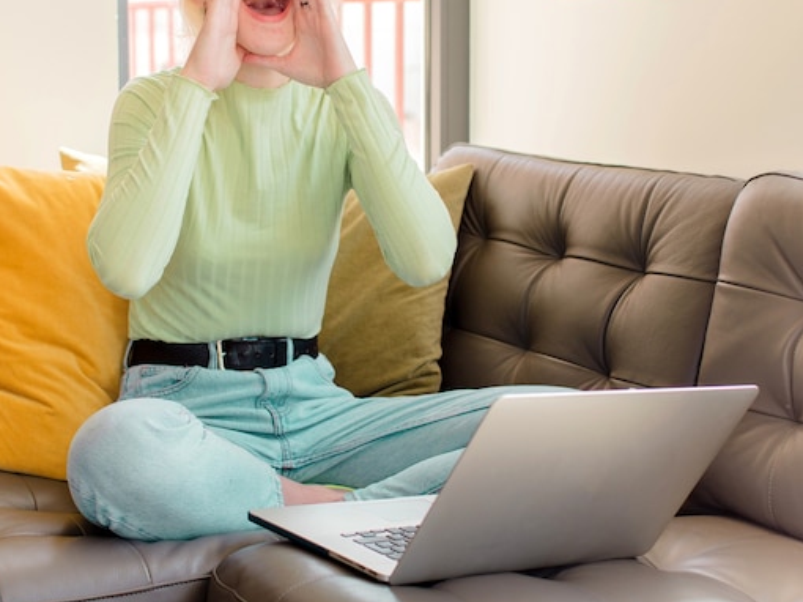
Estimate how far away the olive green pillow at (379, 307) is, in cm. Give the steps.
Endpoints: (431, 173), (396, 395)
Actual size: about 36.2 cm
Apparent size = sqrt((431 - 396)^2 + (395 - 173)^2) = 225 px
Focal length: about 1390 px
Distance from the camera = focal length * actual size / apparent size = 1390 * 36.2 / 225 = 223.6 cm
